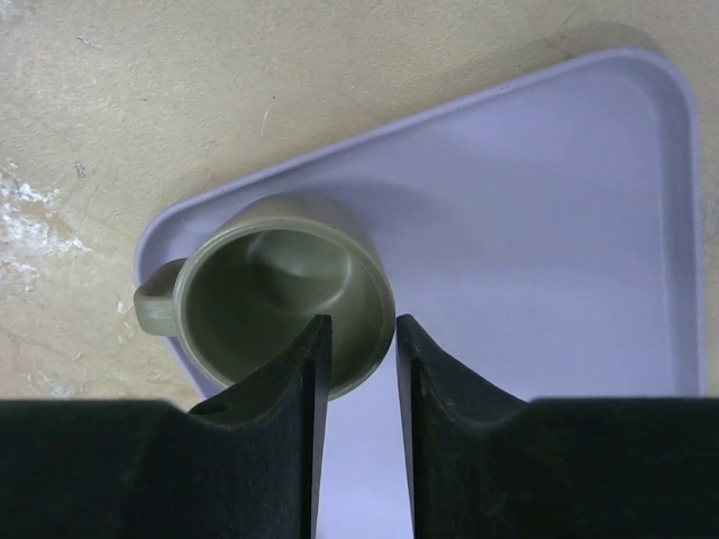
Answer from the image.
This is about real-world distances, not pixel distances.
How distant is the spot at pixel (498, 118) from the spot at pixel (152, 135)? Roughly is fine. approximately 13 cm
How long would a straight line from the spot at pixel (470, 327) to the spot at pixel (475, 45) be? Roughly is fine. approximately 12 cm
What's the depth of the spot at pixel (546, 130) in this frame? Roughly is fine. approximately 17 cm
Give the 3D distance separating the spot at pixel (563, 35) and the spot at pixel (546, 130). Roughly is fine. approximately 3 cm
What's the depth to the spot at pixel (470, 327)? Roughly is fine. approximately 20 cm
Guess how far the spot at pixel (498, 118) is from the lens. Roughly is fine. approximately 17 cm
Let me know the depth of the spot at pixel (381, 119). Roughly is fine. approximately 16 cm
